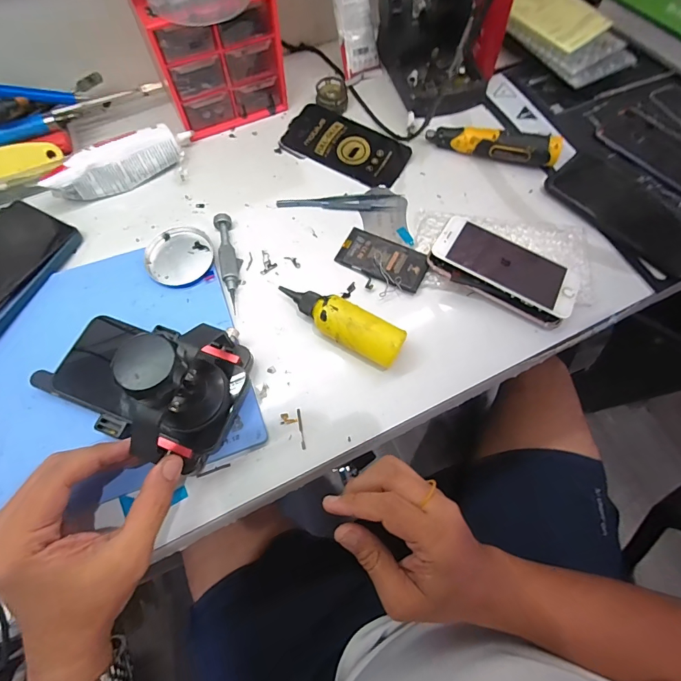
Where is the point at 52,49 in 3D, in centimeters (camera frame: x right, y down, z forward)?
(-29.8, -30.2, 40.3)

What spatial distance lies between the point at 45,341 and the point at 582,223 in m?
0.53

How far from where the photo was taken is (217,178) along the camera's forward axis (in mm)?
431

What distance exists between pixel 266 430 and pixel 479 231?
0.909 feet

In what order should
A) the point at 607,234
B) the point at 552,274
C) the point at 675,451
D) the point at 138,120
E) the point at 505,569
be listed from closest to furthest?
the point at 505,569
the point at 552,274
the point at 607,234
the point at 138,120
the point at 675,451

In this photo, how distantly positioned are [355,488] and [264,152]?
373 millimetres

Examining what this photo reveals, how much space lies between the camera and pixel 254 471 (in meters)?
0.32

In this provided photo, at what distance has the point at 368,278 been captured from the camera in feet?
1.25

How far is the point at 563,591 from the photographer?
12.18 inches

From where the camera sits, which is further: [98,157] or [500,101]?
[500,101]

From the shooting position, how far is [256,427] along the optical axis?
0.32 metres

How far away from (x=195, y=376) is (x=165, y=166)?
0.863ft

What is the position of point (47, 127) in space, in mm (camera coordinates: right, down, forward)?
(-298, -216, 395)

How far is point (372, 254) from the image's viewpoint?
15.14 inches

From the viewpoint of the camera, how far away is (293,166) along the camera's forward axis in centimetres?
43.8

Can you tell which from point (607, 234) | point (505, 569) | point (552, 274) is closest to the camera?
point (505, 569)

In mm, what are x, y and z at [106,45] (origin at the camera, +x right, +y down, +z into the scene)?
(-251, -317, 419)

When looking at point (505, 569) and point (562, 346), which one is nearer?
point (505, 569)

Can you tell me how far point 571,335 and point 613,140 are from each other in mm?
270

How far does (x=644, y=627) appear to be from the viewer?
0.990 ft

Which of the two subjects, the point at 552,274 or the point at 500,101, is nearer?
the point at 552,274

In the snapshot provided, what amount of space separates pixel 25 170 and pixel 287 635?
547mm

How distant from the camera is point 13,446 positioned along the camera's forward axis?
12.27 inches
